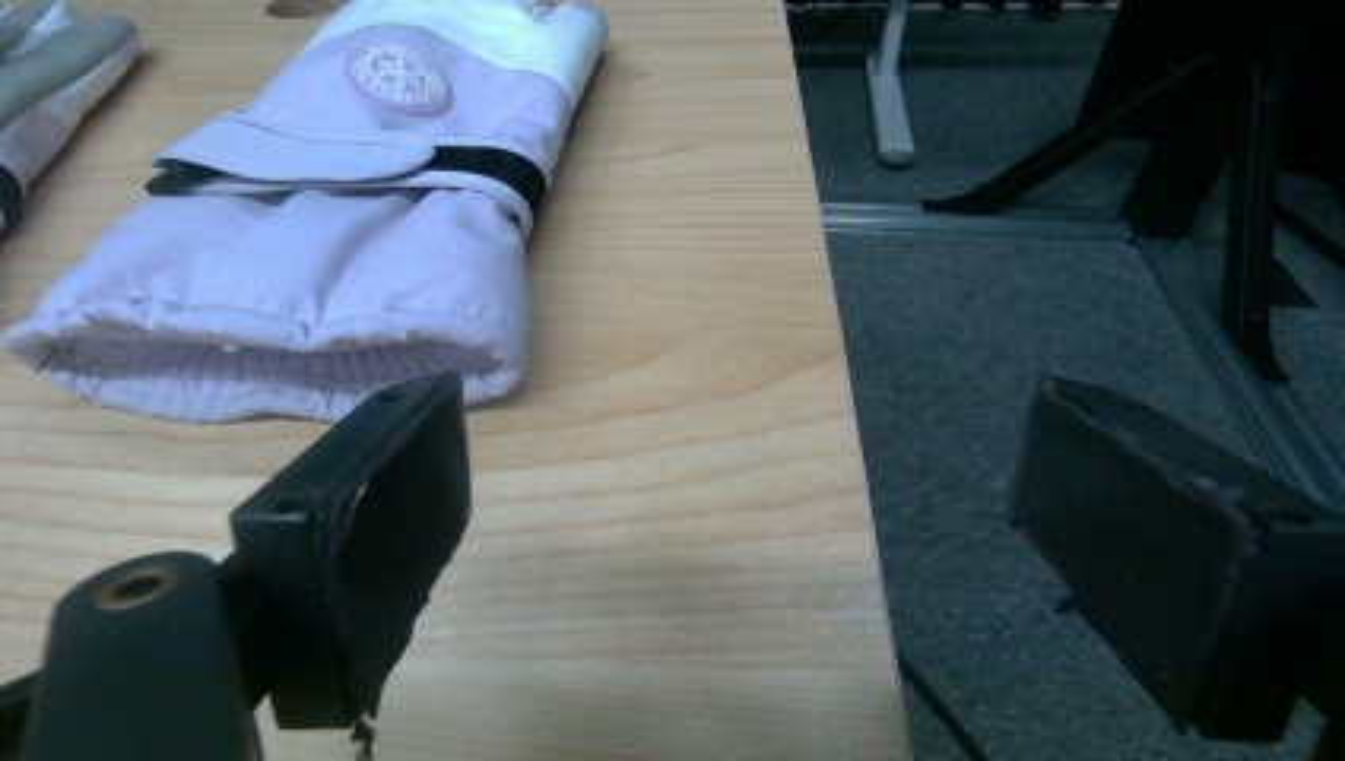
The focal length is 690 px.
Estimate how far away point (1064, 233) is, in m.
1.226
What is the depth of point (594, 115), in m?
0.264
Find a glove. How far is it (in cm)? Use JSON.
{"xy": [306, 277], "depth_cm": 14.9}
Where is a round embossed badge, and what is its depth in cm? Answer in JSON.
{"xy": [394, 74], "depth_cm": 20.9}
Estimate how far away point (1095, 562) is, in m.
0.078
